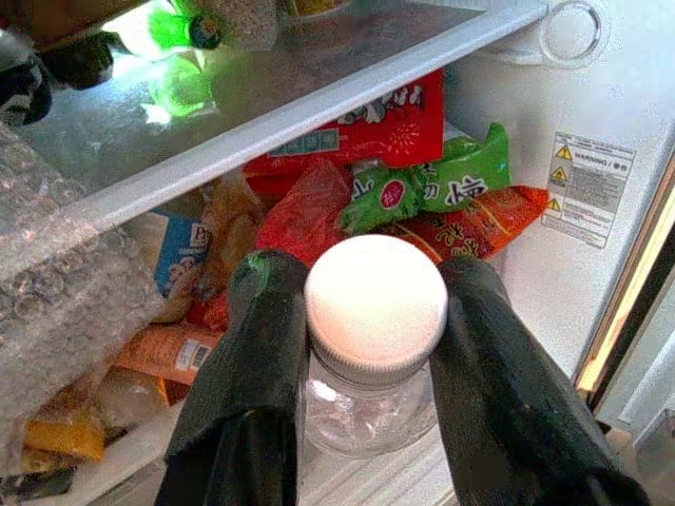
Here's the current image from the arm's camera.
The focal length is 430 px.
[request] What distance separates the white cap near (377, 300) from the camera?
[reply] It's 0.082 meters away.
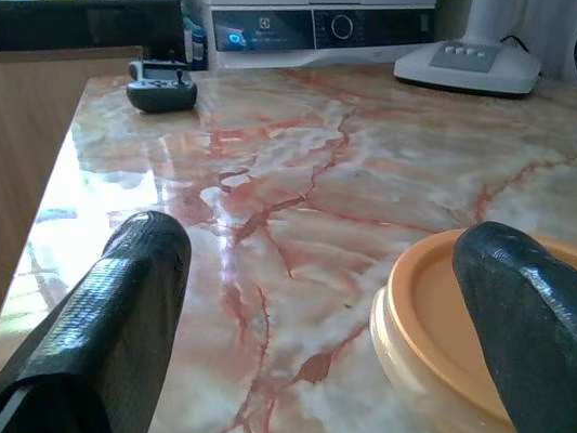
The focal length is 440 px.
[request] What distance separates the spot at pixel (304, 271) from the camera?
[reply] It's 0.288 meters away.
